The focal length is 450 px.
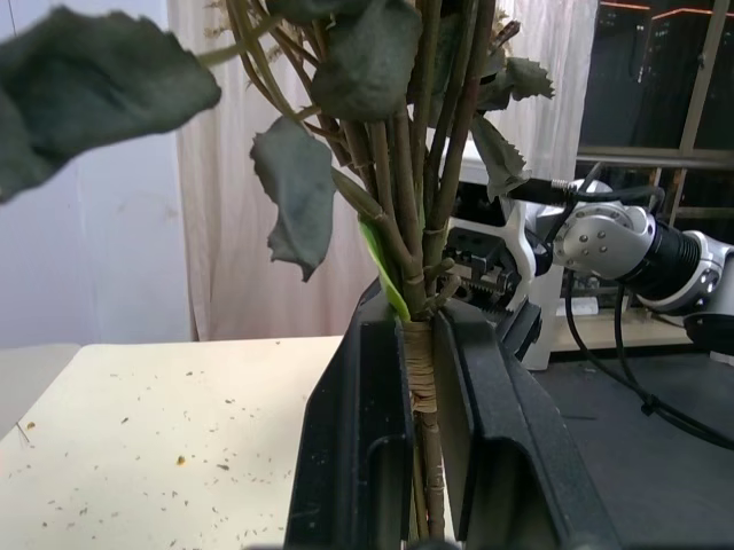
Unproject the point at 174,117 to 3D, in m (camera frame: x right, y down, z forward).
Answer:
(-0.035, -0.029, 0.082)

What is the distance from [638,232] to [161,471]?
0.41 m

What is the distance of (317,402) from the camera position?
0.07 metres

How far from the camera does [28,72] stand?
0.07 metres

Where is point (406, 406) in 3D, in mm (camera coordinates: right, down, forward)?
(6, 19, 66)

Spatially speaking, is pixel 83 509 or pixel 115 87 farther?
pixel 83 509

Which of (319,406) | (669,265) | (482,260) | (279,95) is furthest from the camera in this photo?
(669,265)

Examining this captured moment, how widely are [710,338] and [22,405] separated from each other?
0.63 meters

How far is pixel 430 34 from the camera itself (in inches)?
2.99

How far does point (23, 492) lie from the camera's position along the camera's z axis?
355mm

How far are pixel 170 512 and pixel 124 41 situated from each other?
360mm

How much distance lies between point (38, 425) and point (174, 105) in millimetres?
483

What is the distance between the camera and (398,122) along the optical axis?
79mm

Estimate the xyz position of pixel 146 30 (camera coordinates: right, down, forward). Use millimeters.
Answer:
(-38, -43, 77)

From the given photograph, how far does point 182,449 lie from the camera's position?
16.09 inches

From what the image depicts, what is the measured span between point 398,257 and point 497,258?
0.628 feet

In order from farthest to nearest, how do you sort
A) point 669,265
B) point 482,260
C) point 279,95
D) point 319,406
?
point 669,265
point 482,260
point 279,95
point 319,406

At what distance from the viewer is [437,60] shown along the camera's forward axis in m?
0.08

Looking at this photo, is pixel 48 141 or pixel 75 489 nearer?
pixel 48 141

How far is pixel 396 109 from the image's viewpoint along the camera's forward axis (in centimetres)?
7.6

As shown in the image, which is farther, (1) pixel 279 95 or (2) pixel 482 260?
(2) pixel 482 260

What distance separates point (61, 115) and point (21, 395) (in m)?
0.54

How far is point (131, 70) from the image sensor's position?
76 millimetres
